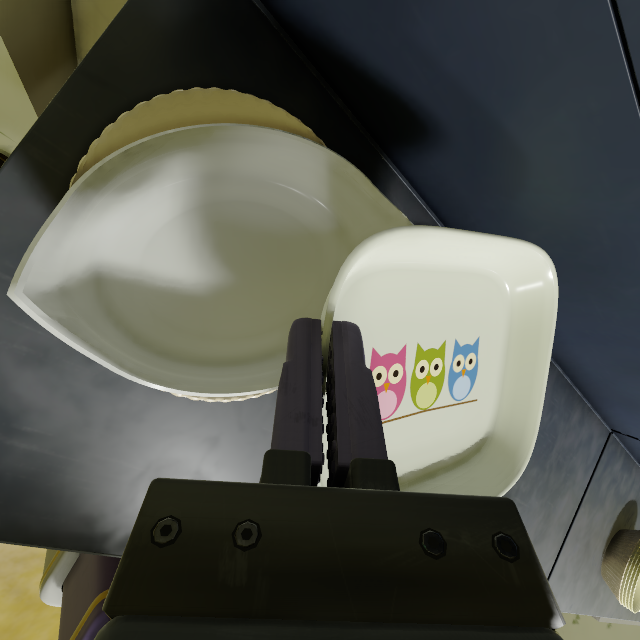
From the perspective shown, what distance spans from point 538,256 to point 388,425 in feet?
0.369

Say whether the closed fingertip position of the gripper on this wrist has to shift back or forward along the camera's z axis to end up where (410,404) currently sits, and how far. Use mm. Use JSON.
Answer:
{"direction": "forward", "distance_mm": 42}

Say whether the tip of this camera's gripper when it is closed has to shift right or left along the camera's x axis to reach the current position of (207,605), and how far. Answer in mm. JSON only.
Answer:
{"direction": "left", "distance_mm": 17}

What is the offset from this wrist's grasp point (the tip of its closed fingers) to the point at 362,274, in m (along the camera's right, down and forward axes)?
(0.016, -0.025, 0.014)

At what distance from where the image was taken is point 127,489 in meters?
0.225

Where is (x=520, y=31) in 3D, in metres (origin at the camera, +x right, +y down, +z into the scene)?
(0.091, -0.131, 0.161)

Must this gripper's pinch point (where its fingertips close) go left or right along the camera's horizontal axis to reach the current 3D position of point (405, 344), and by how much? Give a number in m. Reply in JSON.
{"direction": "right", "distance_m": 0.038}

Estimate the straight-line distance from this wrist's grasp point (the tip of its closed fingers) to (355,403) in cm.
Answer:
3.9

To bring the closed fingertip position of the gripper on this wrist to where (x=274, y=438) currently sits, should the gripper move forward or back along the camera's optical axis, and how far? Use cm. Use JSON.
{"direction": "back", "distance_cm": 4.5}

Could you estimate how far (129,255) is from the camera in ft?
0.575

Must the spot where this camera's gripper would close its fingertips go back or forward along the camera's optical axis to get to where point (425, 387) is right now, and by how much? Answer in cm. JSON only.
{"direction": "forward", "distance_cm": 4.6}

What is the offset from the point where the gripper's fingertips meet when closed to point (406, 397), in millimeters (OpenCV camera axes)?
(40, 31, 40)

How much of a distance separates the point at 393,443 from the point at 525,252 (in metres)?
0.113

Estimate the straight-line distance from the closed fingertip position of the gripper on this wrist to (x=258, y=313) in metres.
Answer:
0.087

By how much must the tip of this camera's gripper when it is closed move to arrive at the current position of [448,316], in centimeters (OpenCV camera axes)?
(6.3, -0.8, 4.7)

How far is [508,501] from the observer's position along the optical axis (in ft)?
0.224

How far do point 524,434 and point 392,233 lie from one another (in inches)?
6.22

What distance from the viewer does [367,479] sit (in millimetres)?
78

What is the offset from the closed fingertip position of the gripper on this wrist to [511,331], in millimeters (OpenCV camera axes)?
(109, 0, 75)

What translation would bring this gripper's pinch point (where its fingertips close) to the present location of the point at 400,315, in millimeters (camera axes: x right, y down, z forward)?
(35, -8, 29)
